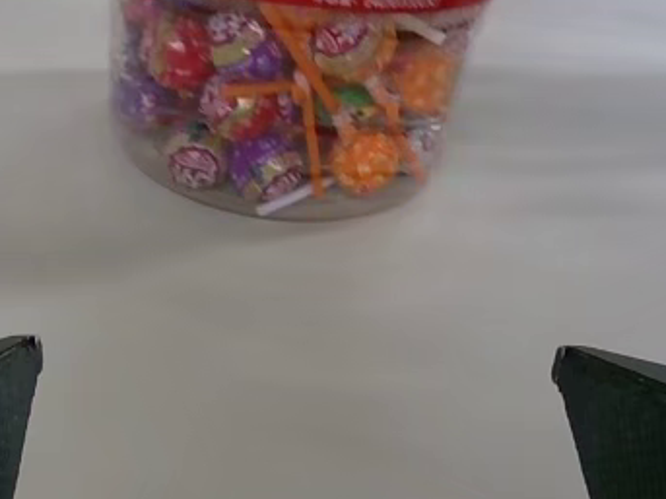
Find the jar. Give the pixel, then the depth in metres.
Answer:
[303,65], 0.236 metres

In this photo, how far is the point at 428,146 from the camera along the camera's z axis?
27.2 cm

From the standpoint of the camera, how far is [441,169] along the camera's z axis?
0.32m

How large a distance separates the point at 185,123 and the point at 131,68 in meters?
0.03

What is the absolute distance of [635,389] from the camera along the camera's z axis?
87 mm

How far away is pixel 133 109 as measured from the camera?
264mm

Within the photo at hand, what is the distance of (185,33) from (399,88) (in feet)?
0.22

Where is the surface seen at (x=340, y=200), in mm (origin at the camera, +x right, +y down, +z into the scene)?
(2, -16, 259)

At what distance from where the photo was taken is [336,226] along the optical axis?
27.1 centimetres

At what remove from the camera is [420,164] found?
0.27 metres

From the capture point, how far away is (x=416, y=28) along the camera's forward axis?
0.23m

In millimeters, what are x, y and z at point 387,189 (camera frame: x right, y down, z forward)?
(18, -20, 266)

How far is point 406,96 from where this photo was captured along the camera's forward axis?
247 millimetres
